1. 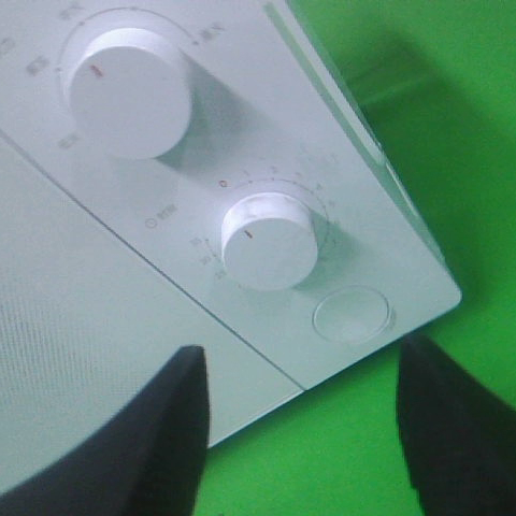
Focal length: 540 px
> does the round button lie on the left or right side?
Right
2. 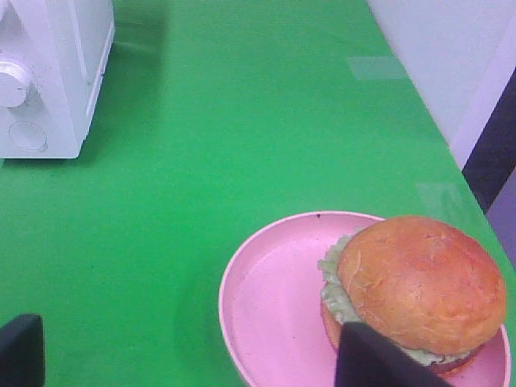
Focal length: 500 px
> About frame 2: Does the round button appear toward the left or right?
Left
